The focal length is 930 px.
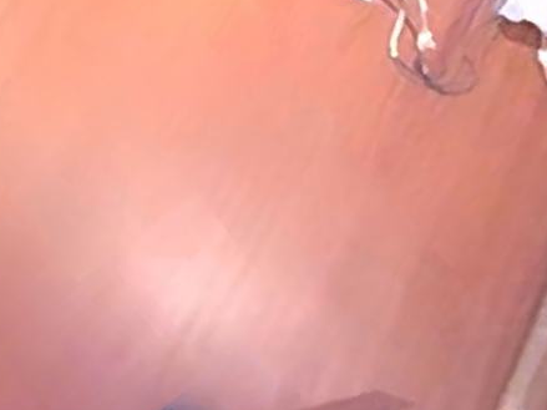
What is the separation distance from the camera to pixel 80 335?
156.9 cm

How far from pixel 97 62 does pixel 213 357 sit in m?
0.584

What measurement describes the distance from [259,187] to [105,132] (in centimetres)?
30.0

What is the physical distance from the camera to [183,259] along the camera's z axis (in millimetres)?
1618

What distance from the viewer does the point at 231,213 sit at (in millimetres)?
1646

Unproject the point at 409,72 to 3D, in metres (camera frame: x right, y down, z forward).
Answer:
(0.254, -0.250, 1.739)

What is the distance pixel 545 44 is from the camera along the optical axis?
173.2 centimetres

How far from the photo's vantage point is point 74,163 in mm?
1663

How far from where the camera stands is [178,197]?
165.6 centimetres

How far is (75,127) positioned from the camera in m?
1.677

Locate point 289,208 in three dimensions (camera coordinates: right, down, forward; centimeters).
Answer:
(2.8, 0.4, 164.9)

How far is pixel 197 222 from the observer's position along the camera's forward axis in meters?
1.640

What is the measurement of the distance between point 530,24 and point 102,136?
0.818m

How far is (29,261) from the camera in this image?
5.278ft

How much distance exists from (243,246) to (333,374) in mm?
269

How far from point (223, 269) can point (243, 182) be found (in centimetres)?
16.4

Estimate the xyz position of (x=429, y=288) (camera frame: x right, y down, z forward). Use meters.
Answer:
(0.258, 0.136, 1.583)

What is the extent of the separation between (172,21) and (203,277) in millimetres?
501
